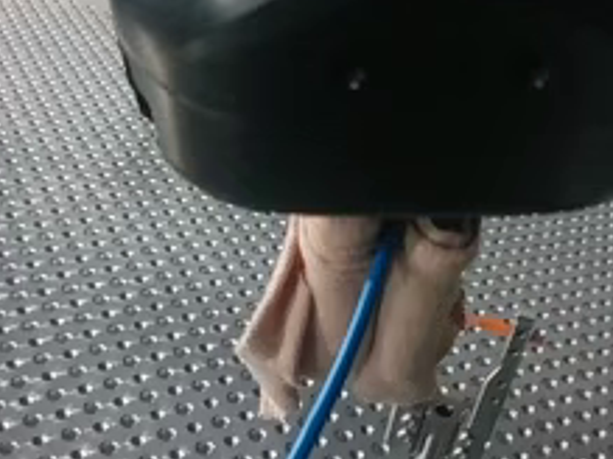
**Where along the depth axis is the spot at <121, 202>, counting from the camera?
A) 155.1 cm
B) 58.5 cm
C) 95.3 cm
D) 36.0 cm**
B

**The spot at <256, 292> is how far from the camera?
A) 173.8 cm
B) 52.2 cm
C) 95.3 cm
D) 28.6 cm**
B

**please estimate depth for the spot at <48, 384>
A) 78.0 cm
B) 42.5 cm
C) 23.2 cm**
B

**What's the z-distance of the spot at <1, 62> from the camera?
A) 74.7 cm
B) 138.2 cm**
A

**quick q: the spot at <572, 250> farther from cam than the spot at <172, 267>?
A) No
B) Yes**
B

